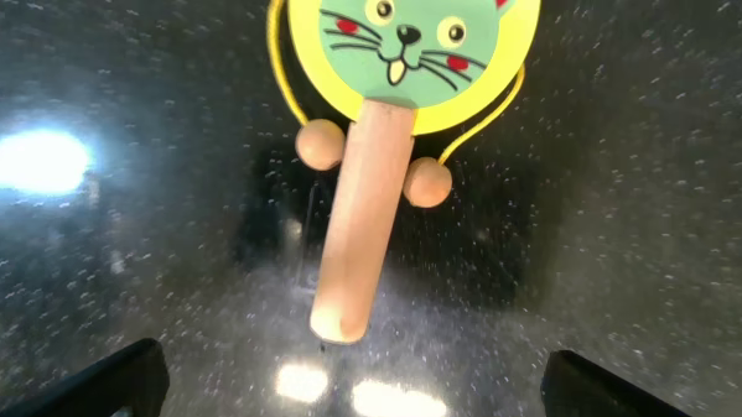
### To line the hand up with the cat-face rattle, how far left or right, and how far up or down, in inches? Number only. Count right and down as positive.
(+0.2, -1.9)

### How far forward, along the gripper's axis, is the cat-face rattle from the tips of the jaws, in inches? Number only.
0.4

